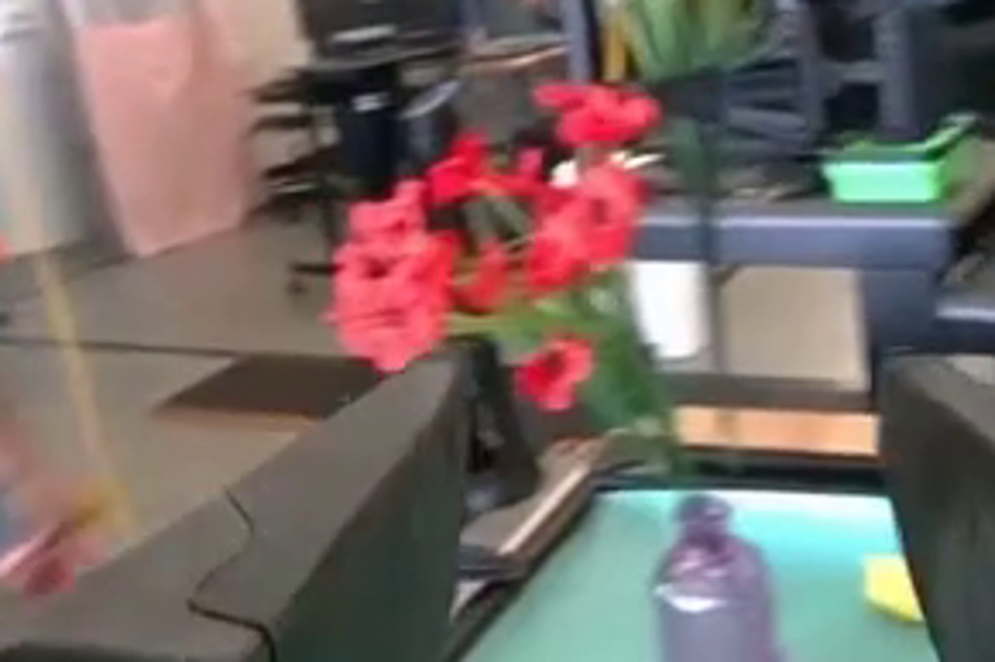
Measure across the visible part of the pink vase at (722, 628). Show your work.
Actual size ≈ 5.8 cm
Endpoints: (659, 641), (773, 618)
Size in pixels = √((773 − 659)² + (641 − 618)²) = 116 px
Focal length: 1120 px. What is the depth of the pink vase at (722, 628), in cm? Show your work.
Depth = focal length × actual size / size in pixels = 1120 × 5.8 / 116 = 56.0 cm
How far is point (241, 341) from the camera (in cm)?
413.3
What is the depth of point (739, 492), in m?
0.78
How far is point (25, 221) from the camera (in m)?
5.48
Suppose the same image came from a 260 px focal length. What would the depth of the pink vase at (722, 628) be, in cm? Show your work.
Depth = focal length × actual size / size in pixels = 260 × 5.8 / 116 = 13.0 cm
